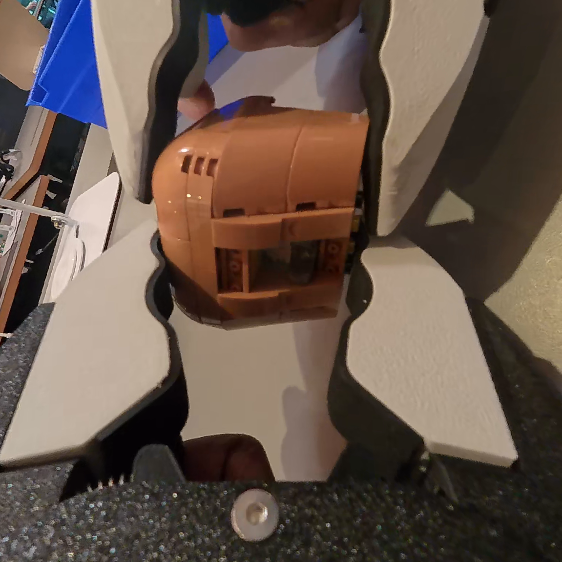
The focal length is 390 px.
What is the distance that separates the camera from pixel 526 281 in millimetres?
122

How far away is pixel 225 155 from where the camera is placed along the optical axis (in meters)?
0.09

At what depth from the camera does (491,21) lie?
0.15 metres

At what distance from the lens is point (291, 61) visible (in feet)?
0.77

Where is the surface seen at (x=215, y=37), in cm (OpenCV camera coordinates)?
(-5.2, -19.2, 29.0)

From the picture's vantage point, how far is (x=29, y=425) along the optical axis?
2.53 inches

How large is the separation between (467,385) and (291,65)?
0.724 ft

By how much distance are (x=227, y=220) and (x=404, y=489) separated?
0.217 ft

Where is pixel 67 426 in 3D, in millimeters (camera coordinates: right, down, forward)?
(-35, 23, 64)

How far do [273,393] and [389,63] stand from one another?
0.14 metres

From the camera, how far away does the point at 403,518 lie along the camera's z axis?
0.05 meters

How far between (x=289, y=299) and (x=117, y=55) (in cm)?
7.6

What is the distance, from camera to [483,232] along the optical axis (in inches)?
5.25

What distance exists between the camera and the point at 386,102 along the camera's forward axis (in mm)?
91

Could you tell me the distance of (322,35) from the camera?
149mm

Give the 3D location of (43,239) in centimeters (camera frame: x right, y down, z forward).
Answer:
(-96.7, -17.4, 152.7)
